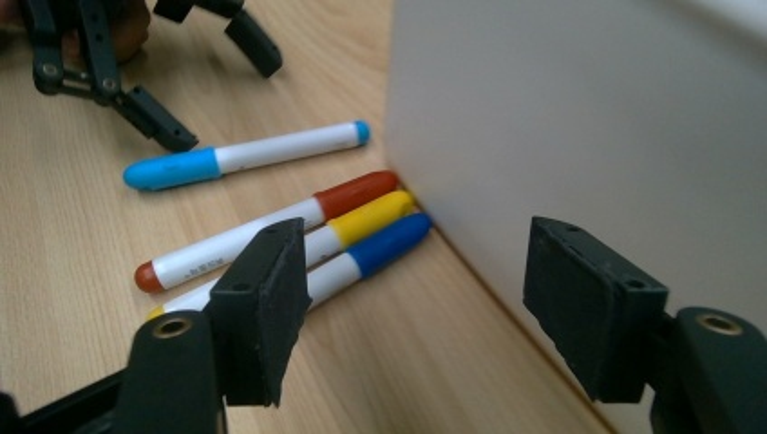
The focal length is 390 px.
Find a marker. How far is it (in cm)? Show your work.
Pixel: (169, 170)
Edges: (123, 179), (369, 132)
Size in the image = sqrt((369 - 123)**2 + (179 - 132)**2) = 250 px
Actual size ~ 13.4 cm
Distance from the camera = focal length * actual size / size in the image = 390 * 13.4 / 250 = 20.9 cm
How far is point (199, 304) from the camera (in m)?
0.167
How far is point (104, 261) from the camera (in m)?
0.189
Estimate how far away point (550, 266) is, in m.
0.084
